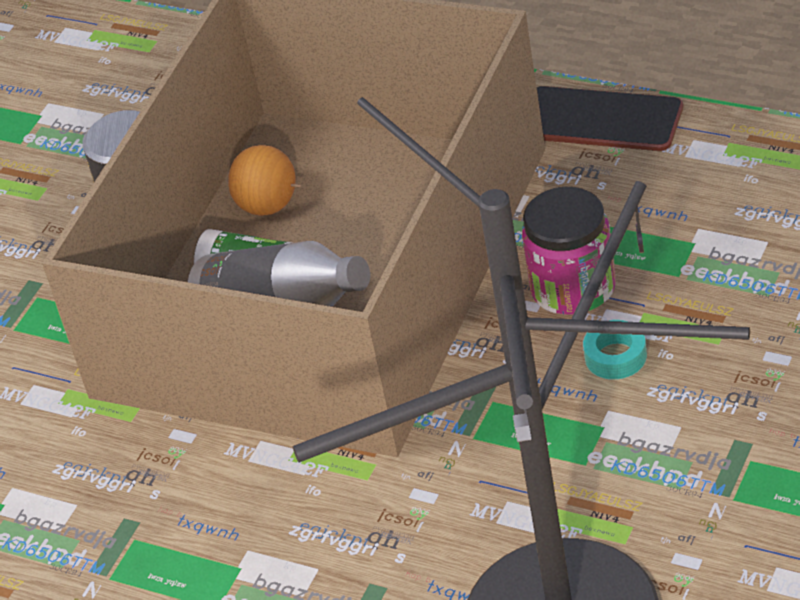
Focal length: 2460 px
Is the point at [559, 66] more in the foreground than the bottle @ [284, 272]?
No.

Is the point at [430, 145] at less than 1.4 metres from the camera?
No.

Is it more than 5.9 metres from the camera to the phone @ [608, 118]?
No.

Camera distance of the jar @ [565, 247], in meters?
Approximately 2.13 metres.

